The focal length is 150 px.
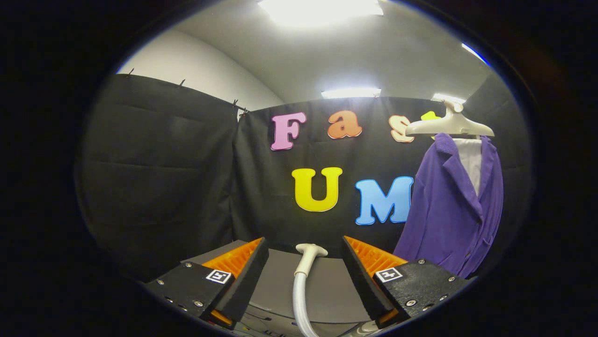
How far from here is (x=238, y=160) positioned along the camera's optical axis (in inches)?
42.45

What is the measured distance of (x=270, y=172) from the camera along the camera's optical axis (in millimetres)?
1008

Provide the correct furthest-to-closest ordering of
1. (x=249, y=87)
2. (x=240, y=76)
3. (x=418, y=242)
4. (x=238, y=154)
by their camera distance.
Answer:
1. (x=249, y=87)
2. (x=240, y=76)
3. (x=238, y=154)
4. (x=418, y=242)

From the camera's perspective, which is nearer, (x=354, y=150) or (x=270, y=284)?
(x=270, y=284)

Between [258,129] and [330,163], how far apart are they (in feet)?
2.035

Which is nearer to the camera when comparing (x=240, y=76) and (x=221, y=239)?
(x=221, y=239)

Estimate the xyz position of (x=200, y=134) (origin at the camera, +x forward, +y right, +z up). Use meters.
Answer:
(0.880, -0.677, 0.277)

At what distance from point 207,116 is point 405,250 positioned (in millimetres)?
1341

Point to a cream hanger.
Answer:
(451, 125)

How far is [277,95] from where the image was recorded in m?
2.642

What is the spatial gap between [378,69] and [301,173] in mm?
2354

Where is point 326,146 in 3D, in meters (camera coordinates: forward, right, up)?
(0.982, 0.181, 0.166)

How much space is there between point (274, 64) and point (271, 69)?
4.67 inches

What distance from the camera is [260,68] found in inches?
69.78

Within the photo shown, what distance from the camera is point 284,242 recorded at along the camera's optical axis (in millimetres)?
883

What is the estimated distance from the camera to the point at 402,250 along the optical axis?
0.261 m

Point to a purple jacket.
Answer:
(455, 205)

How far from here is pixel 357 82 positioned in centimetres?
218.3

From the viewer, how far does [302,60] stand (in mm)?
1672
